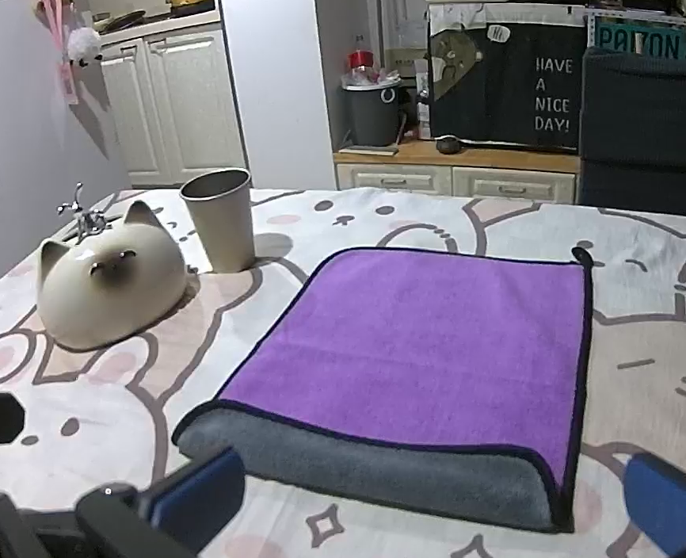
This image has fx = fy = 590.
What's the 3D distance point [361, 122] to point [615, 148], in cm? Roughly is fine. 138 centimeters.
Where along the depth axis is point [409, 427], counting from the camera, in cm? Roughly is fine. 44 centimeters.
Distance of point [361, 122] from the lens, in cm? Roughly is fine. 241 centimeters.
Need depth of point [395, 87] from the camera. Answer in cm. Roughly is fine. 234 centimeters.
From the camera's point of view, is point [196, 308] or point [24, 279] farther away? Point [24, 279].
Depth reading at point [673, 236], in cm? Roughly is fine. 62 centimeters.
